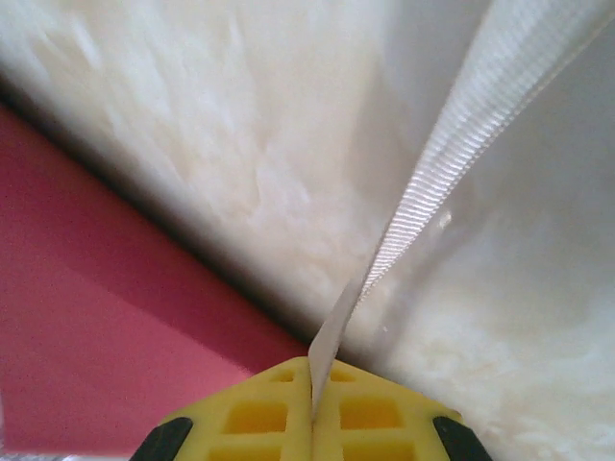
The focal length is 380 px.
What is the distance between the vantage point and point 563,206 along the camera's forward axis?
3.15 inches

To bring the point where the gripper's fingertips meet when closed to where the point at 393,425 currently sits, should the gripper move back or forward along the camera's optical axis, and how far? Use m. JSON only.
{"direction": "back", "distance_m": 0.025}

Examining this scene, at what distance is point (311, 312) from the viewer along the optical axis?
0.172 m

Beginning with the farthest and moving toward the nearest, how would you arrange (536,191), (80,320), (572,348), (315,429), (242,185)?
(80,320) > (242,185) > (572,348) > (536,191) > (315,429)

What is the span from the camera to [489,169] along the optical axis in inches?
3.32

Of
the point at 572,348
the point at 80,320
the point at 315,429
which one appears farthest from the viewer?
the point at 80,320

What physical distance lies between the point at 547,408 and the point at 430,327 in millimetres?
45

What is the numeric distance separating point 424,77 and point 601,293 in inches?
2.56

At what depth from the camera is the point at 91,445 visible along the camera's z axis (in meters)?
0.190

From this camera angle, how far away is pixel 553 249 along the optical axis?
0.087m

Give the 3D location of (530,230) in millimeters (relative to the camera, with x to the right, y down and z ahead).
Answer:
(52, -1, 88)

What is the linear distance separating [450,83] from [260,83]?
5.2 cm

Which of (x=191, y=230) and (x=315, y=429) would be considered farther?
(x=191, y=230)

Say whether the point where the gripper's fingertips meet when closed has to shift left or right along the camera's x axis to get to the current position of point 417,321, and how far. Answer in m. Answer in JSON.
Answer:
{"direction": "right", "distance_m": 0.038}

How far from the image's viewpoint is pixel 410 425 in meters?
0.061

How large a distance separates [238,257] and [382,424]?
4.67 inches

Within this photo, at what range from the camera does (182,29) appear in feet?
0.357

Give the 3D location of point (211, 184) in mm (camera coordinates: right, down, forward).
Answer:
(-38, -20, 152)

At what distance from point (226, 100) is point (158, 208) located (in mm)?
97

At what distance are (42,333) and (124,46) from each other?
5.01 inches

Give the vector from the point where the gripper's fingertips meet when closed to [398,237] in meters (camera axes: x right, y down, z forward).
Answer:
(0.026, -0.034, 0.019)

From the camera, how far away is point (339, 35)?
84 millimetres

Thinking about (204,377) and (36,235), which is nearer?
(36,235)

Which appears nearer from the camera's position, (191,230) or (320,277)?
(320,277)

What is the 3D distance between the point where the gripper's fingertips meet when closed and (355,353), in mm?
85

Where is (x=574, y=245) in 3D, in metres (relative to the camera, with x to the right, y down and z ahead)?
(0.060, 0.002, 0.084)

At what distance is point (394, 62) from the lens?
0.267ft
